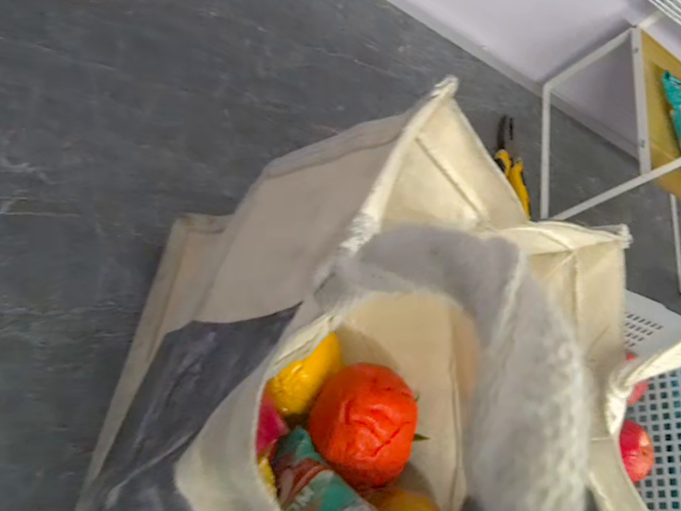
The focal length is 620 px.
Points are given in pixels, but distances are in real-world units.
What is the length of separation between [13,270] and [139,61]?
7.02 inches

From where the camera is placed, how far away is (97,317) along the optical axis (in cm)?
49.3

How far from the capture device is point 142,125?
0.543 m

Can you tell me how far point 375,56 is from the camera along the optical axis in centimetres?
67.9

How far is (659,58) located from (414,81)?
0.299m

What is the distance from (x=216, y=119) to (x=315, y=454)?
285mm

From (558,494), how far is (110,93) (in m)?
0.525

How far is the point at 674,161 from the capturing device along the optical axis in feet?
1.900

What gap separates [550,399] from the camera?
79 millimetres

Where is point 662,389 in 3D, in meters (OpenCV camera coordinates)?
(0.362, 0.144, 0.657)

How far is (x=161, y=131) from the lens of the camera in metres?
0.549

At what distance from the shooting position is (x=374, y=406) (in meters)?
0.413

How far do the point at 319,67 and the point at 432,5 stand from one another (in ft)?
0.628

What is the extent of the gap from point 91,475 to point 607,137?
28.39 inches

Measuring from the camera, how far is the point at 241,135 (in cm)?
57.9

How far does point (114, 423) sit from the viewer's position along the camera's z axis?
477 millimetres

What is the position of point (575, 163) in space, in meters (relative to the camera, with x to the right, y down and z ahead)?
(0.319, -0.116, 0.798)

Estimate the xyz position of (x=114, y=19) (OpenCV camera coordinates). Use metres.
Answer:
(-0.175, -0.182, 0.557)
